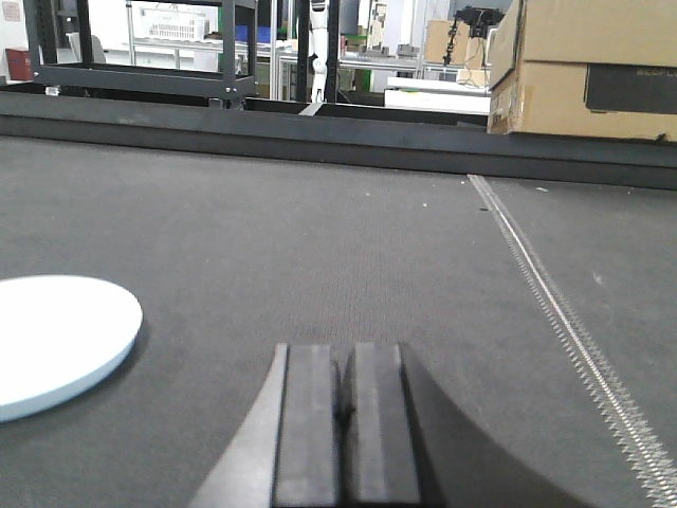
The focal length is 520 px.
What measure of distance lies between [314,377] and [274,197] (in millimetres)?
713

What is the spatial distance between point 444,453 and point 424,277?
0.50 metres

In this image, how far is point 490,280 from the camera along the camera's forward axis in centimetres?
57.8

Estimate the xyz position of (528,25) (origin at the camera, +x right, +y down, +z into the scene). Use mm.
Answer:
(320, -355, 888)

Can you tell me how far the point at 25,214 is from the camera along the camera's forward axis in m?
0.67

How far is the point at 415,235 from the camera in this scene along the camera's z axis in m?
0.69

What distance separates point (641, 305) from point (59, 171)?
0.83m

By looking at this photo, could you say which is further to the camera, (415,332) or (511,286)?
(511,286)

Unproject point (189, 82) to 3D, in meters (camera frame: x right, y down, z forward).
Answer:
(-0.470, -0.492, 1.670)

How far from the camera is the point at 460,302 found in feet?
1.74

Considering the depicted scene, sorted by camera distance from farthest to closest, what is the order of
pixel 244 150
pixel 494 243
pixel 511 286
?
pixel 244 150
pixel 494 243
pixel 511 286

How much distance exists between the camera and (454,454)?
0.08 m

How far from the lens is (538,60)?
2.950ft

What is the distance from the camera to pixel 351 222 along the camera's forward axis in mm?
722

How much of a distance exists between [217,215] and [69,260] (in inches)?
8.02

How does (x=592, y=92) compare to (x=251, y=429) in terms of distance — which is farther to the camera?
(x=592, y=92)

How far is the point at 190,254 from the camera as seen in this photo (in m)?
0.60

